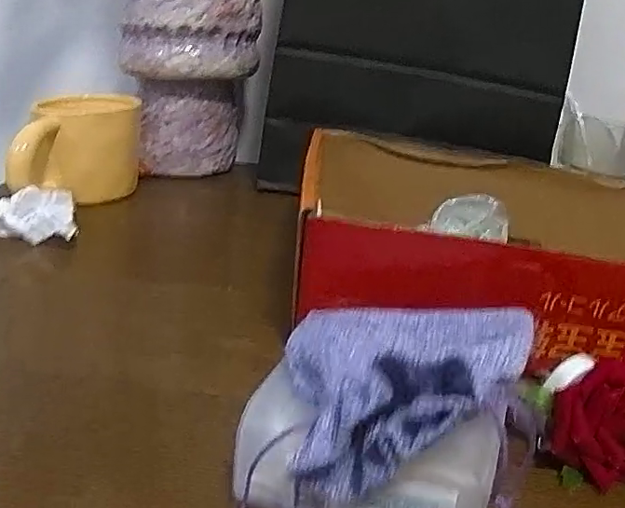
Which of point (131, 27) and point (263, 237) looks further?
point (131, 27)

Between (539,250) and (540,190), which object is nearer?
(539,250)

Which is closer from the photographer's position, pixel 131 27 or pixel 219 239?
pixel 219 239

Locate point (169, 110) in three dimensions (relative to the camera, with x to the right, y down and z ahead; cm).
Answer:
(-13.3, -13.5, 62.7)

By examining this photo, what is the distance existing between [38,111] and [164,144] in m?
0.137

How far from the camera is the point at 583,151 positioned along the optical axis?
686mm

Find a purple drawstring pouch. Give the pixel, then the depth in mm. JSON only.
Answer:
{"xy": [398, 407], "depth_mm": 179}

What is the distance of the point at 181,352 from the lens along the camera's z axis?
34.0cm

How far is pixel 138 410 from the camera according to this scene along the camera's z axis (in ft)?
0.951

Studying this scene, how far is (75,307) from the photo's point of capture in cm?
37.7

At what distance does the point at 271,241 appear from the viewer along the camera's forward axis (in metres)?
0.504

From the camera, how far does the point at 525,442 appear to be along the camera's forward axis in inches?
11.31

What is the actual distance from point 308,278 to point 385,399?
155mm

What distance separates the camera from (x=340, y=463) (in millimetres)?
191

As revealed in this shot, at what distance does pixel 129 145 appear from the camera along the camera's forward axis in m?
0.566

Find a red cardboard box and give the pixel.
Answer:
[546, 312]

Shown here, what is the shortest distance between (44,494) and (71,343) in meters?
0.116

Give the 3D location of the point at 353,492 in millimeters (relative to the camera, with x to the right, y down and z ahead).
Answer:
(11, 69, 193)

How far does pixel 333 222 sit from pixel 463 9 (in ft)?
1.140
